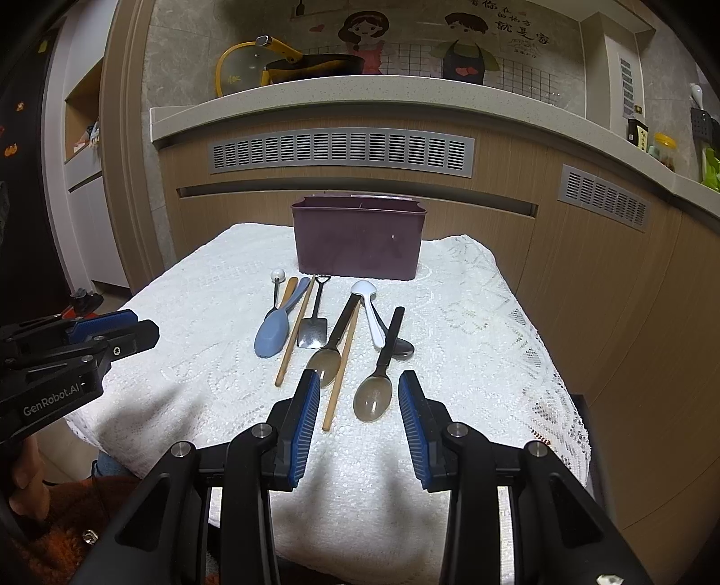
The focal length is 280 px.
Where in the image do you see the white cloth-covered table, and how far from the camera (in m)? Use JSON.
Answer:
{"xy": [473, 324], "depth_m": 0.312}

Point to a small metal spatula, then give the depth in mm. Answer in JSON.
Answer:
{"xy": [312, 335], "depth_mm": 300}

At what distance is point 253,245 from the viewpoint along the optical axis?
1.694 feet

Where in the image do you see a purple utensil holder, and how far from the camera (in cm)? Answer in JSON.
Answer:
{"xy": [357, 238], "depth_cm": 37.8}

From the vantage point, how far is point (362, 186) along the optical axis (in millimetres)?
524

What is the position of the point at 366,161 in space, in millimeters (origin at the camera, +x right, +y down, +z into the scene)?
(15, -282, 487)

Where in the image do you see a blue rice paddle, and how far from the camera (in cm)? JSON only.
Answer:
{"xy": [272, 335], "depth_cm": 27.9}

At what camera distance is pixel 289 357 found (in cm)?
27.2

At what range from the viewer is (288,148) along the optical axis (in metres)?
0.497

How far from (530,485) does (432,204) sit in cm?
52.7

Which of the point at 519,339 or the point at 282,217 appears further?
the point at 282,217

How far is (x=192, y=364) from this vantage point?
25.5 cm

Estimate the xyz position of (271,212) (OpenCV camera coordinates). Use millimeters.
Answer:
(-200, -214, 587)

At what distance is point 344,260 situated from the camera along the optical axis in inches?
15.72

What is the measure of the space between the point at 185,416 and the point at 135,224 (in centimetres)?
62.9

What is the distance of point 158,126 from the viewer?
1.537 feet

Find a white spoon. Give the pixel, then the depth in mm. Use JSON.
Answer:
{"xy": [367, 299], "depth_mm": 354}

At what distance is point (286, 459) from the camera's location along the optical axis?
0.069 metres

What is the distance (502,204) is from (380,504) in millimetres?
542

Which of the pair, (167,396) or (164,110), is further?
(164,110)

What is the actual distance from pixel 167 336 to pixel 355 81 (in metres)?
0.513

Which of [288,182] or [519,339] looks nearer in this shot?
[519,339]
